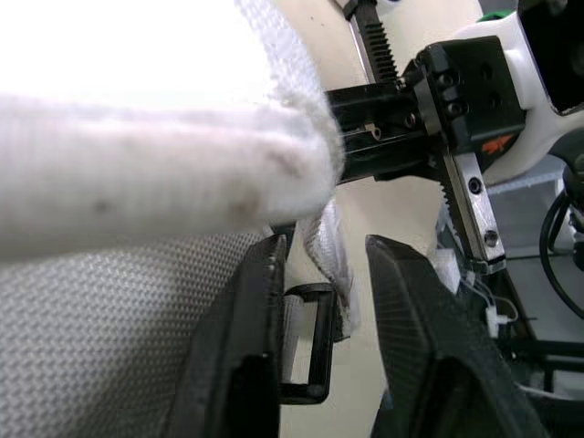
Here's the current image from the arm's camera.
What's the depth to pixel (456,206)? Report lengths in cm. Leave out the unit.
Answer:
13
What's the depth to pixel (103,286)? Report lengths in cm. Leave out the unit.
Answer:
7
What's the depth to pixel (35,153)? Report lengths in cm. Leave out the unit.
Answer:
7
What's the depth to pixel (123,287)? Report lengths in cm. Leave out the unit.
Answer:
7
